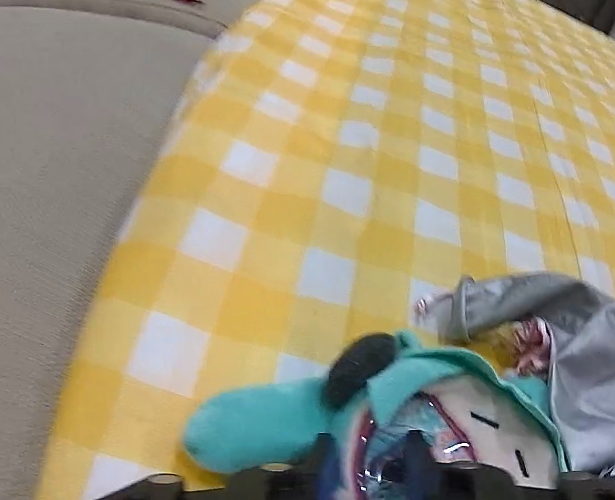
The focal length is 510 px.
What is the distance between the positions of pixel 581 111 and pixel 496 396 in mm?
420

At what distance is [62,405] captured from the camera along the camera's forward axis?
0.562ft

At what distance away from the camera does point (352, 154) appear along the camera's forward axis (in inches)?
12.30

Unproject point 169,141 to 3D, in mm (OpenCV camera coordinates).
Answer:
(-79, -63, 281)

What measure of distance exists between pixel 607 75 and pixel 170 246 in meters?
0.67

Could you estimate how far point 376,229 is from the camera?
26.8 centimetres

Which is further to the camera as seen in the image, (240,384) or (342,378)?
(240,384)

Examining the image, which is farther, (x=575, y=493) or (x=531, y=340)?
(x=531, y=340)

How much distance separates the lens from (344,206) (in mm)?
276

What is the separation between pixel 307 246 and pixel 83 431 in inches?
5.29

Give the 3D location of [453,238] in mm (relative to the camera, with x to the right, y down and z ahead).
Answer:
(81, -7, 277)

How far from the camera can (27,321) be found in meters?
0.20

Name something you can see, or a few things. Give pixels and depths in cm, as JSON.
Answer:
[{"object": "grey garment", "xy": [611, 366], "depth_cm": 19.0}, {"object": "teal plush toy", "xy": [263, 421], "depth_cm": 16.5}]

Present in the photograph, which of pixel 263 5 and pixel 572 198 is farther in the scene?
pixel 263 5

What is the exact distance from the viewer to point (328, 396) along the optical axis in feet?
0.55

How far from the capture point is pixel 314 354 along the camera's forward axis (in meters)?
0.21

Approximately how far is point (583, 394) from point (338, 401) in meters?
0.11

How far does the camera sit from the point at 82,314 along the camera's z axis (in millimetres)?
207
